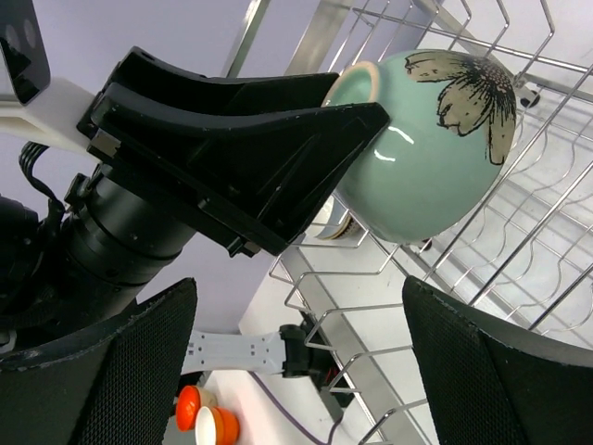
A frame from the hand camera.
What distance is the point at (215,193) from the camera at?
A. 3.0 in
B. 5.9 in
B

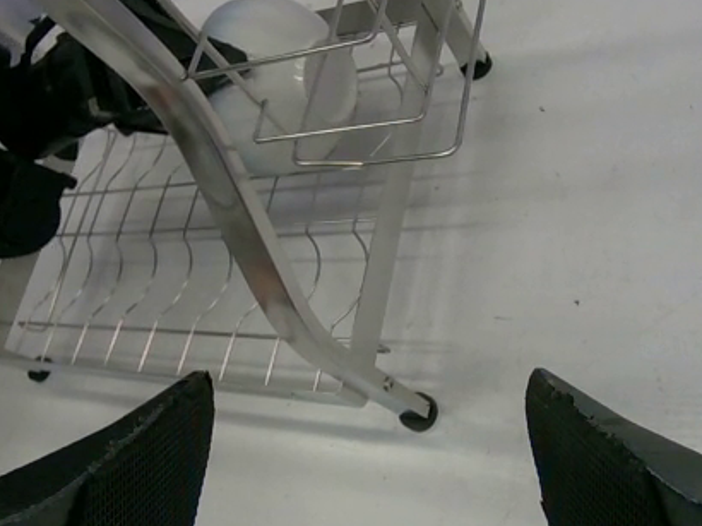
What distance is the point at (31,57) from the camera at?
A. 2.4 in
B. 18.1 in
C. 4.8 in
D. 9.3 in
B

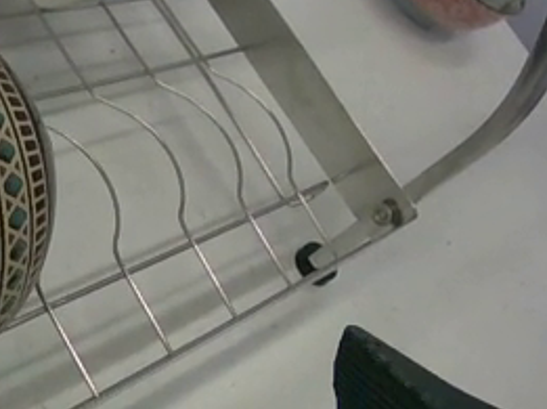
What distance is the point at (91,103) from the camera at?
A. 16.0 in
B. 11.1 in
A

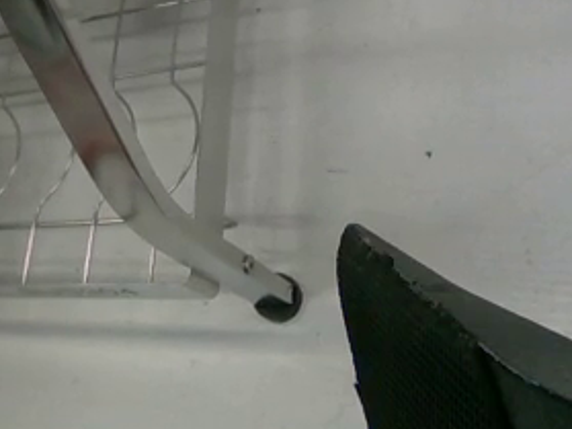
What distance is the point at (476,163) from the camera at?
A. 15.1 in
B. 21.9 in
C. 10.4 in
A

